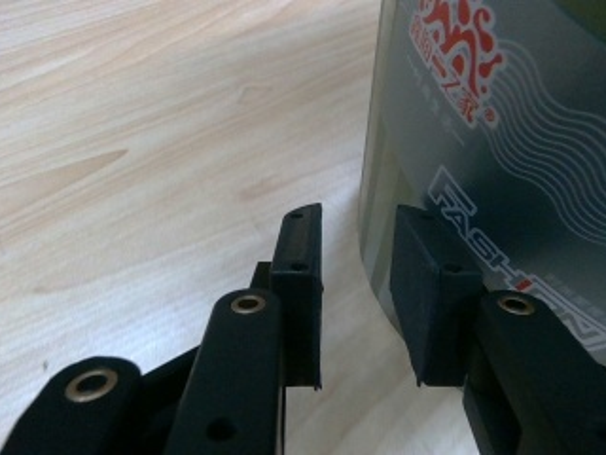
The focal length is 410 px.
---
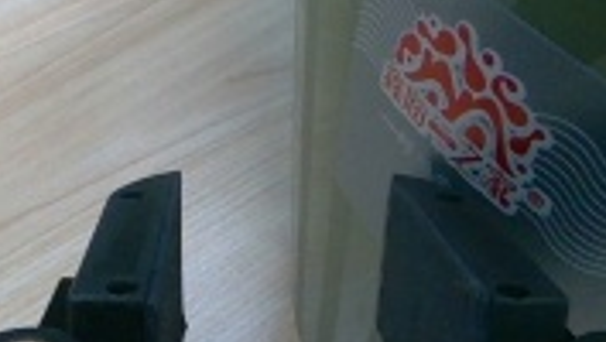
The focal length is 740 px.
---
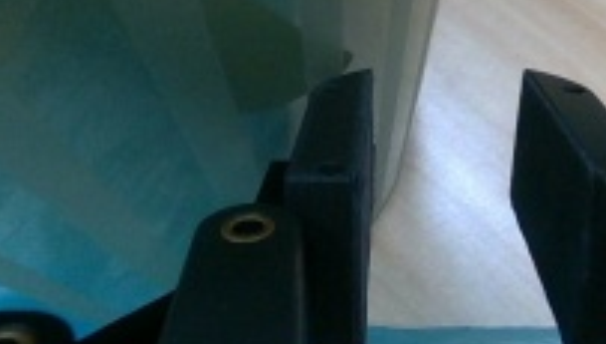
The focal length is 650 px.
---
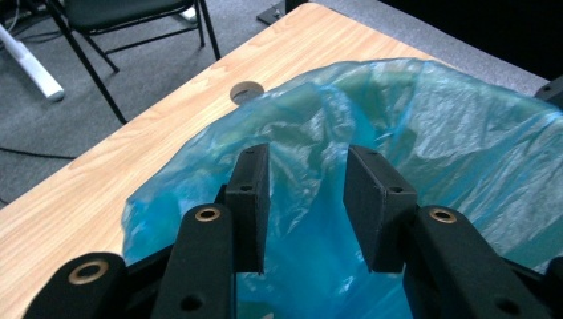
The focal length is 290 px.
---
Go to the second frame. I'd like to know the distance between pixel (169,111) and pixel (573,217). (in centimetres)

About 18.1 cm.

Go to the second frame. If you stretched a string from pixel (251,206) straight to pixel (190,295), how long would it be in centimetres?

About 3.7 cm.

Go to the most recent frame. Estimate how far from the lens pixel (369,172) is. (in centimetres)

About 8.6 cm.

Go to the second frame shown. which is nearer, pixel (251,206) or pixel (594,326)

Pixel (594,326).

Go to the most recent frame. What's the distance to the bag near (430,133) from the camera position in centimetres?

About 13.8 cm.

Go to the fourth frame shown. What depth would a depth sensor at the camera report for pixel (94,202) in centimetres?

About 32.8 cm.

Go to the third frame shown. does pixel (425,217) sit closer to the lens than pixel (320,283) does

No.

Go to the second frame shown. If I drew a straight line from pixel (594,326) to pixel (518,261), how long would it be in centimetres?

About 2.3 cm.

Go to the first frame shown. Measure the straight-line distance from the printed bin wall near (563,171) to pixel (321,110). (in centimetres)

About 16.6 cm.

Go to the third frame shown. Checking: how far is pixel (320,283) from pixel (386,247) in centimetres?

About 11.8 cm.

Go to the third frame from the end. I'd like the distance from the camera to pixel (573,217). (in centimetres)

About 9.3 cm.

